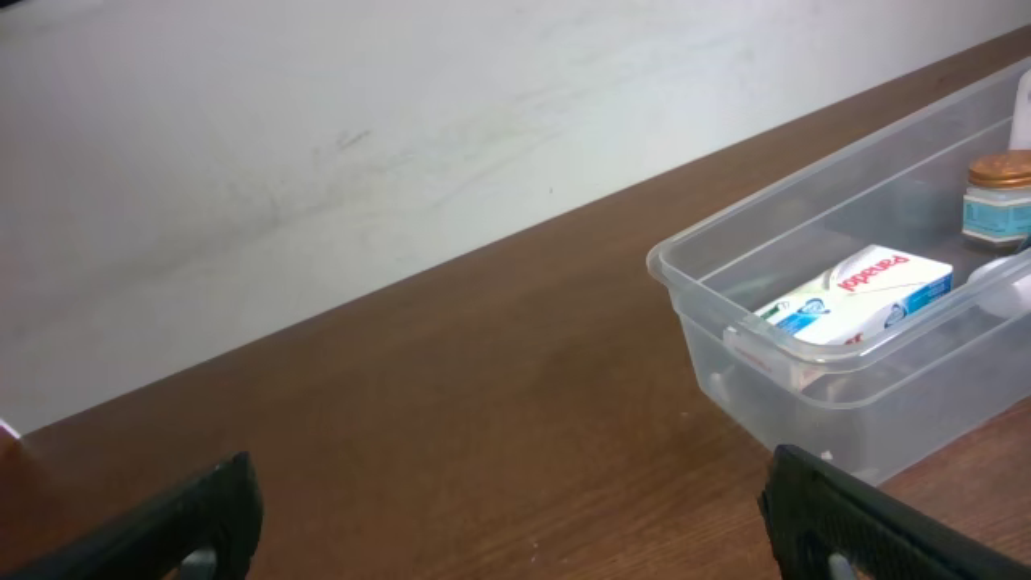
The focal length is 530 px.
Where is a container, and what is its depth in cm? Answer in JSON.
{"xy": [907, 387], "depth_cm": 21.7}
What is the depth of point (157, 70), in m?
0.489
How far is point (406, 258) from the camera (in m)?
0.621
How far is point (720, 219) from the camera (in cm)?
30.0
